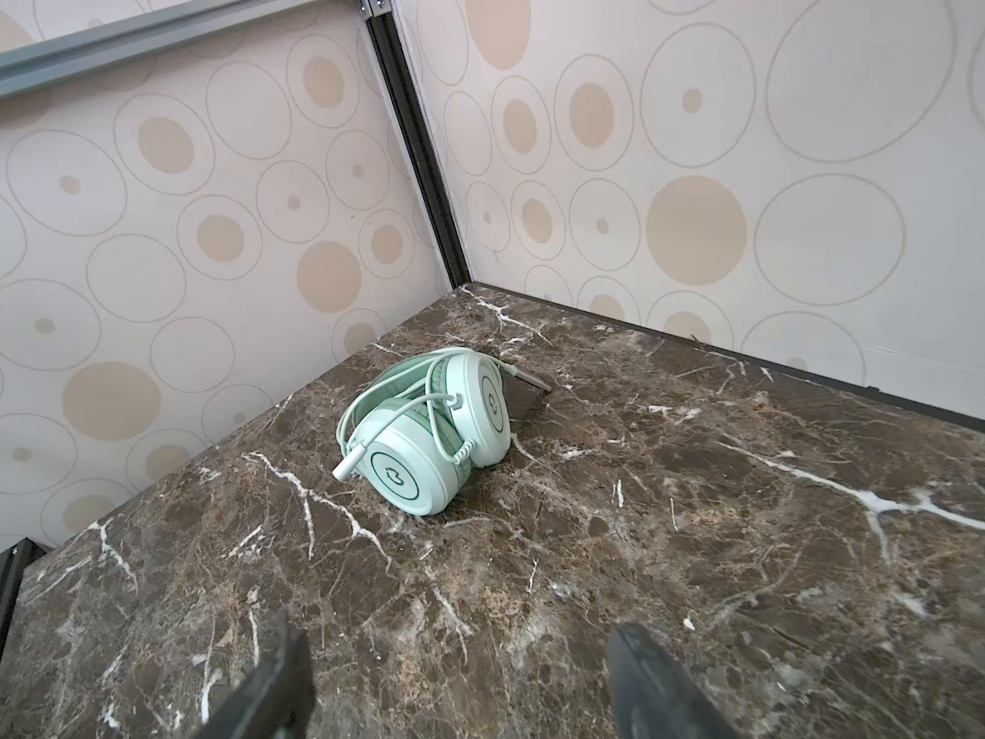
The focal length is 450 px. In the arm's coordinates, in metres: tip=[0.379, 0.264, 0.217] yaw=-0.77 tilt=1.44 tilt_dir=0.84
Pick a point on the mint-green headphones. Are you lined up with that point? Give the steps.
Mint-green headphones: at (433, 436)
Where the gripper would land, going straight down: below the picture
Error right in the picture ~ -0.056 m
Error up in the picture ~ 0.223 m
Picture right, in the arm's axes = (cos(yaw), sin(yaw)) = (cos(-0.77), sin(-0.77)) = (0.718, -0.696)
Picture up, in the arm's axes = (-sin(yaw), cos(yaw)) = (0.696, 0.718)
Move = error right * picture right + error up * picture up = -0.056 * (0.718, -0.696) + 0.223 * (0.696, 0.718) = (0.115, 0.199) m
Goal = tip + move = (0.379, 0.264) + (0.115, 0.199) = (0.494, 0.463) m
Distance to move = sqrt(0.115**2 + 0.199**2) = 0.230 m
Lined up (within 0.02 m)? 0.230 >= 0.02, so no
